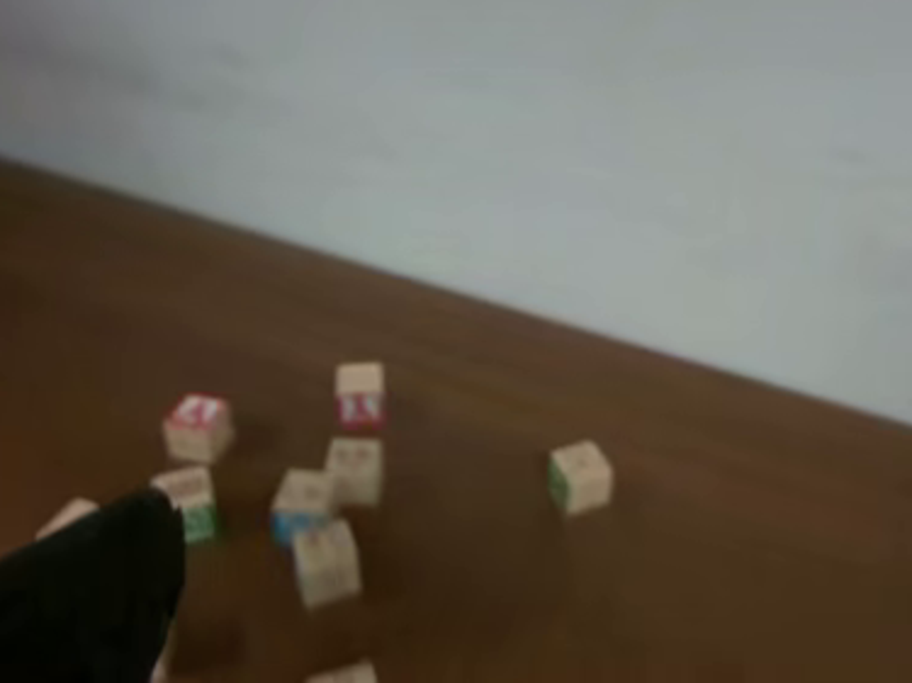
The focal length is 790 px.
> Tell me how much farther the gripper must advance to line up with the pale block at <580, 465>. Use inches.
13.0 inches
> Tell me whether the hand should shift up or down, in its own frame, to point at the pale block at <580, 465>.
down
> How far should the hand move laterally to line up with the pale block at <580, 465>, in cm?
right: 1.1 centimetres
